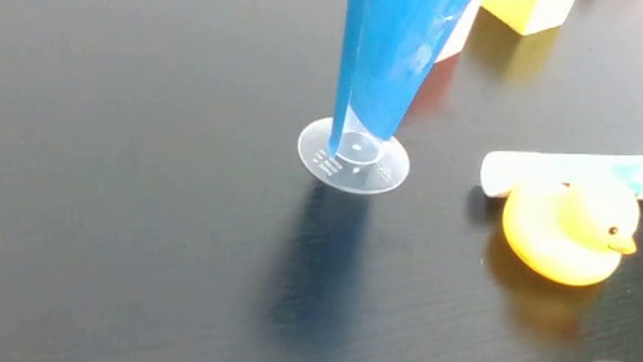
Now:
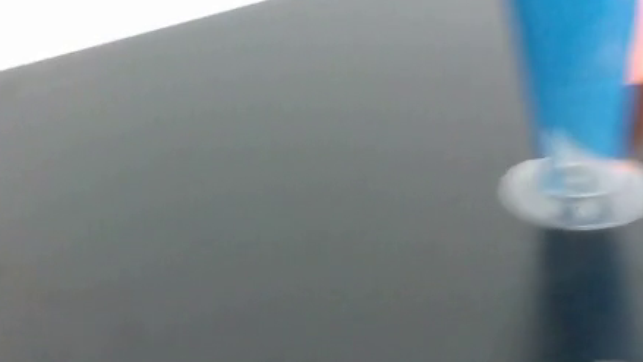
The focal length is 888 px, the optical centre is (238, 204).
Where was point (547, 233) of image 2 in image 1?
[317, 188]
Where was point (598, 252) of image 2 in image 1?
[352, 213]
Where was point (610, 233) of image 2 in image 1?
[363, 199]
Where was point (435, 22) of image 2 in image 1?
out of view
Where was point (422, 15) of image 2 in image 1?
out of view
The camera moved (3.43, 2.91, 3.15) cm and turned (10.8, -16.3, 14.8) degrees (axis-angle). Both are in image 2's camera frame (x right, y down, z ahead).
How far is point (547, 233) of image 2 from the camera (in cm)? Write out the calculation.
In image 1: (317, 188)
Lens distortion: small
Without the rotation = (317, 188) rotated by (-10.8, 16.3, -14.8) degrees = (602, 305)
Parallax in y = 305 - 233 = 72 px
Pixels from centre = 305 - 204 = 101 px
Depth = (focal length × move down - pixels from centre × move ahead) / parallax = (888 × 2.91 - 101 × 3.15) / 72 = (2584.08 - 318.15) / 72 = 2265.93 / 72 = 31.5 cm
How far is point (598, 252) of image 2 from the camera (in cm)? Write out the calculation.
In image 1: (352, 213)
Lens distortion: small
Without the rotation = (352, 213) rotated by (-10.8, 16.3, -14.8) degrees = (650, 322)
Parallax in y = 322 - 252 = 70 px
Pixels from centre = 322 - 204 = 118 px
Depth = (focal length × move down - pixels from centre × move ahead) / parallax = (888 × 2.91 - 118 × 3.15) / 70 = (2584.08 - 371.7) / 70 = 2212.38 / 70 = 31.6 cm
